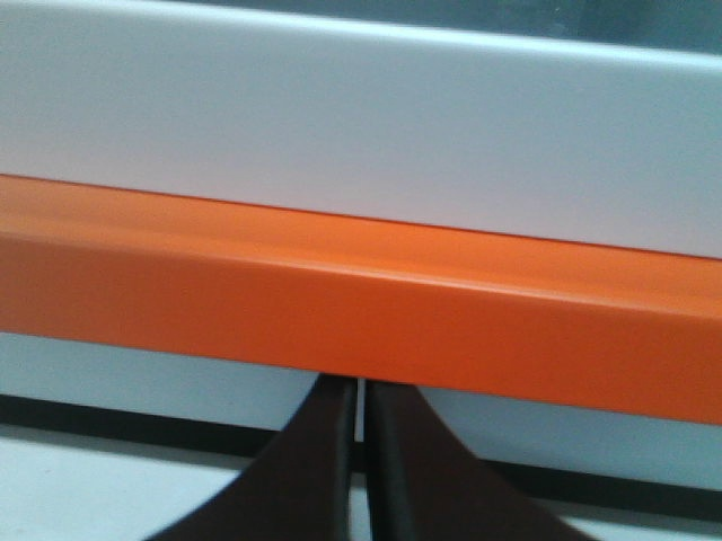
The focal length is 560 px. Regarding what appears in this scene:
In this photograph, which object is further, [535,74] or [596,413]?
[596,413]

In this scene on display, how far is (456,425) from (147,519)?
0.279 feet

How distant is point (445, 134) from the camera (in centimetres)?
11.0

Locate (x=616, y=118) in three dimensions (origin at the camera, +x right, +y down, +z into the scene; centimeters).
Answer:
(4.8, -2.5, 10.6)

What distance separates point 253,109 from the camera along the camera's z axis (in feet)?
0.365

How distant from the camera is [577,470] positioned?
158 millimetres

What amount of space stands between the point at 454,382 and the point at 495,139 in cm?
4.8

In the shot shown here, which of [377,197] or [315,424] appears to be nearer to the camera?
[315,424]

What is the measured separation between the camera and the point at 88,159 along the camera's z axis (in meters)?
0.120

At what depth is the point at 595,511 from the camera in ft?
0.526

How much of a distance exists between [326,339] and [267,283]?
0.052 ft

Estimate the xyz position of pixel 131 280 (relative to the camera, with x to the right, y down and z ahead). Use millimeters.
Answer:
(-45, 6, 111)

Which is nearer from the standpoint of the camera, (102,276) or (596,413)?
(102,276)

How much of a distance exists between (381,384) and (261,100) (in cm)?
6.0

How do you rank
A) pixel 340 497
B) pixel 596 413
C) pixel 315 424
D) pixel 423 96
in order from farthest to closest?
pixel 596 413
pixel 423 96
pixel 315 424
pixel 340 497

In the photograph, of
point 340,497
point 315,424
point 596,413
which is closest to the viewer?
point 340,497

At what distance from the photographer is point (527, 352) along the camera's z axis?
0.105 m

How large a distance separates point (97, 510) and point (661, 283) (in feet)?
0.491

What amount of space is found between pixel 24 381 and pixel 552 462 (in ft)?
0.506

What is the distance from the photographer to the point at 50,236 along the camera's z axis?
109mm

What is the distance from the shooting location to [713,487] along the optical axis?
6.10 inches

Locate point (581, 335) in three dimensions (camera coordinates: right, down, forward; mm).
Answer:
(41, 16, 103)

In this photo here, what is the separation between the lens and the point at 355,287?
10.6cm
